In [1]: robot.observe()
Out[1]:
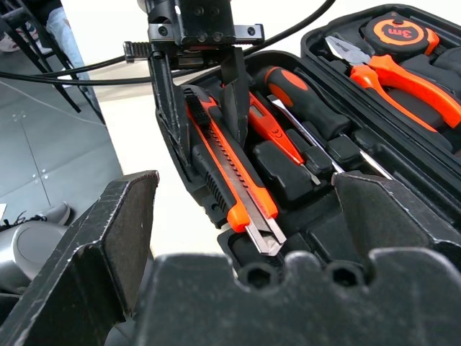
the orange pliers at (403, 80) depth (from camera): 22.4 cm.
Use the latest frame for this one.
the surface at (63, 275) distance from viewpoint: 5.3 cm.
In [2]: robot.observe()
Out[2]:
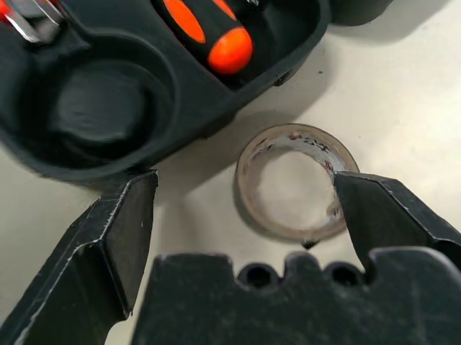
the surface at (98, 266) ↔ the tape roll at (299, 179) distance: 9.2 cm.
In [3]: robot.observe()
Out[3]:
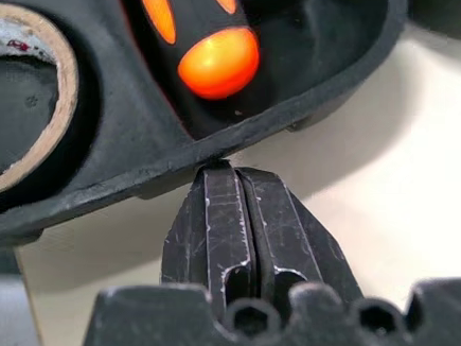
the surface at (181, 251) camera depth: 6.9 cm.
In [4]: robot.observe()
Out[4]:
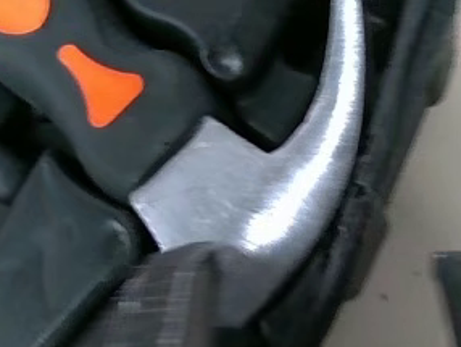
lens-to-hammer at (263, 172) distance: 11.6 cm.
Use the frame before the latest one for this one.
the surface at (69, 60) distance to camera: 12.3 cm.
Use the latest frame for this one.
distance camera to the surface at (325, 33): 13.8 cm.
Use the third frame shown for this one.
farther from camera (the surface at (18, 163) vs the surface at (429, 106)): The surface at (429, 106).
